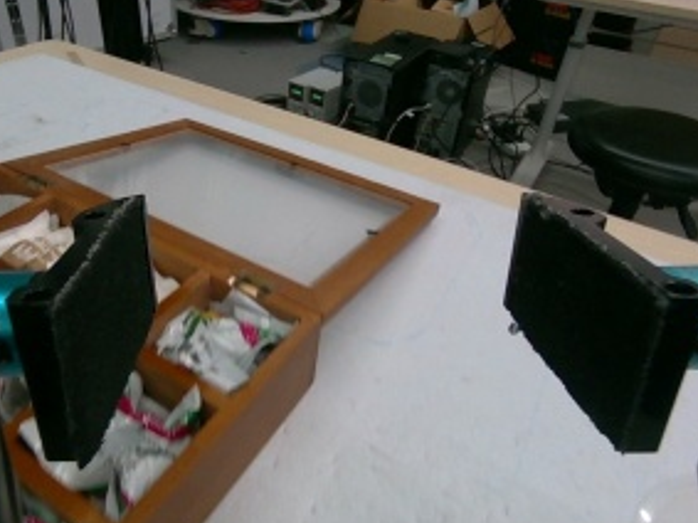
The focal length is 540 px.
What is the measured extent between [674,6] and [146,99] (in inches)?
43.75

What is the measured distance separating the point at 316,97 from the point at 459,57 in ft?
1.69

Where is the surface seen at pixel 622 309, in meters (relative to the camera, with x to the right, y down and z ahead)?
(0.039, 0.007, 0.081)

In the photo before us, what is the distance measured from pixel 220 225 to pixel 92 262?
1.058 feet

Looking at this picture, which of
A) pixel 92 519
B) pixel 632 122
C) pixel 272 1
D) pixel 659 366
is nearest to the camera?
pixel 659 366

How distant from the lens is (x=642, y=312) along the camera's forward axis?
77 mm

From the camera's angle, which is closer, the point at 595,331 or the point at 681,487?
the point at 595,331

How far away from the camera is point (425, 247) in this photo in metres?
0.40

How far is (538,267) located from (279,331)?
0.17 metres

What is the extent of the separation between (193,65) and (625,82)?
5.726 ft

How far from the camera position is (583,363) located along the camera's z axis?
91 mm

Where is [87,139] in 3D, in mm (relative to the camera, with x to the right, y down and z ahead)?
(-245, -115, 476)

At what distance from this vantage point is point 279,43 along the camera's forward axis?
2778 millimetres

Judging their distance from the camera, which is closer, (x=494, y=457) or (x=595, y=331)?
(x=595, y=331)

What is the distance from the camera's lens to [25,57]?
2.050 ft

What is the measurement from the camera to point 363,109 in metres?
1.67

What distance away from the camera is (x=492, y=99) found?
235.0 cm

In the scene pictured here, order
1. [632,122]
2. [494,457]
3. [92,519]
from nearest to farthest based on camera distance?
[92,519] < [494,457] < [632,122]

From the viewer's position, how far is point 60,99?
53.7 centimetres

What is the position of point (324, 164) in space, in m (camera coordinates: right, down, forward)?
(-0.024, -0.089, 0.488)

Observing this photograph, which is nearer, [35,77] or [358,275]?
[358,275]

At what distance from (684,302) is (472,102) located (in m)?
1.85

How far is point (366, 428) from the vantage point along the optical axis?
27.5cm
